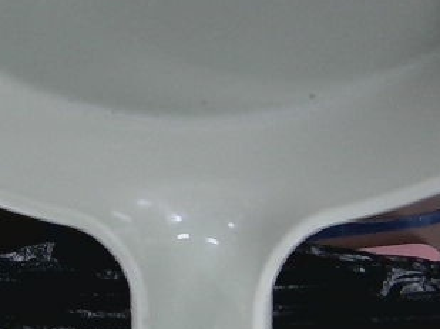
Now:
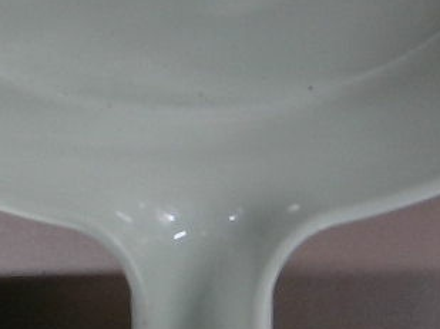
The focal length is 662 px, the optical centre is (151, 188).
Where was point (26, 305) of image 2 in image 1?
hidden
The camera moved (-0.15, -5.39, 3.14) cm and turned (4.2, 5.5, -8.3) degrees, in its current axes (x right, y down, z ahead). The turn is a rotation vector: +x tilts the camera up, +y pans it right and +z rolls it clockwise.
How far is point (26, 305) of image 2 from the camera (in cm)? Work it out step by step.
In image 1: hidden, so can't triangulate
Depth: about 24.1 cm
